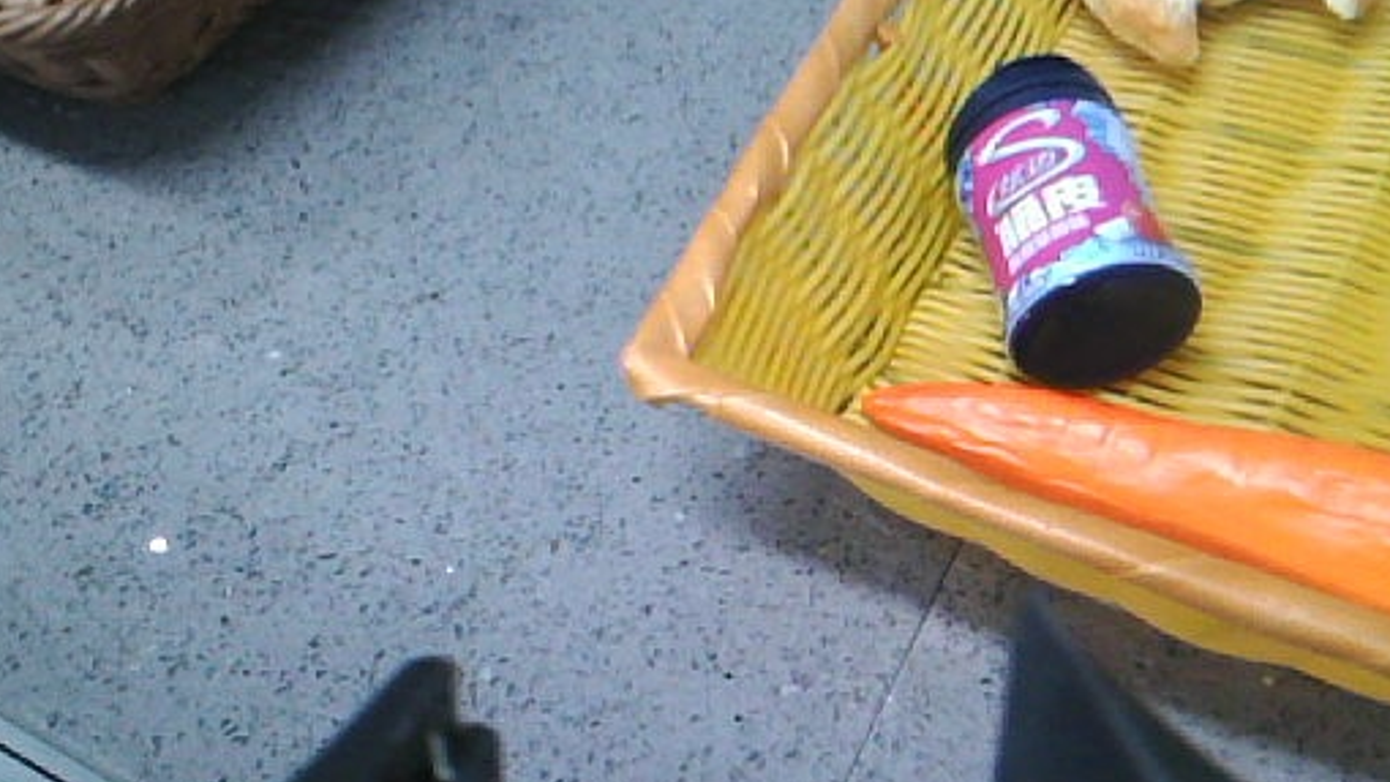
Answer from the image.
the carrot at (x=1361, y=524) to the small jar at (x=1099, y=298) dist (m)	0.076
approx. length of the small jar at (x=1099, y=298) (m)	0.089
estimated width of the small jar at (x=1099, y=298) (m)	0.041
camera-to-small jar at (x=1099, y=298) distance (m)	0.321
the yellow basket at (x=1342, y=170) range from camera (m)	0.401
